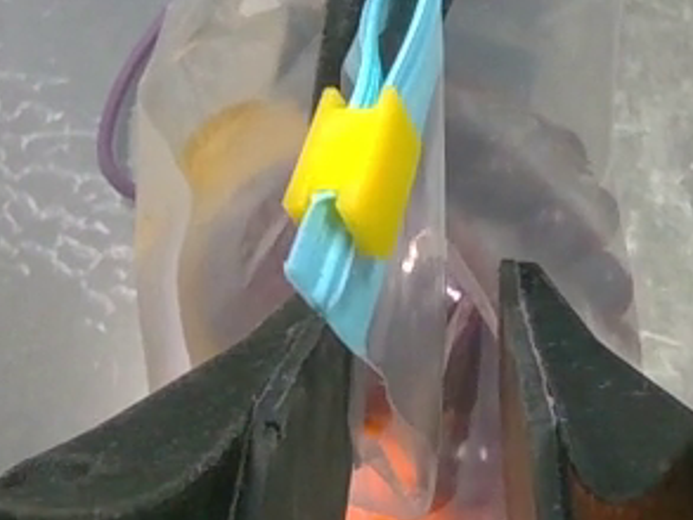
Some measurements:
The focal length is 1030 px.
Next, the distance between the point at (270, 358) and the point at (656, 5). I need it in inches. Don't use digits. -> eighteen inches
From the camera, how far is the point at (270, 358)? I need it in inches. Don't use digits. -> four inches
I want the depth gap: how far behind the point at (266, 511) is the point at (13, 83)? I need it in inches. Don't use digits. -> eighteen inches
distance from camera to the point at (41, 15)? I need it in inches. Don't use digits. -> twenty-two inches
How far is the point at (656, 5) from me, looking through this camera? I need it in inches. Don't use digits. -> twenty inches
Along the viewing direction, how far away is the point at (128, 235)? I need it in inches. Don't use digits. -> twenty inches
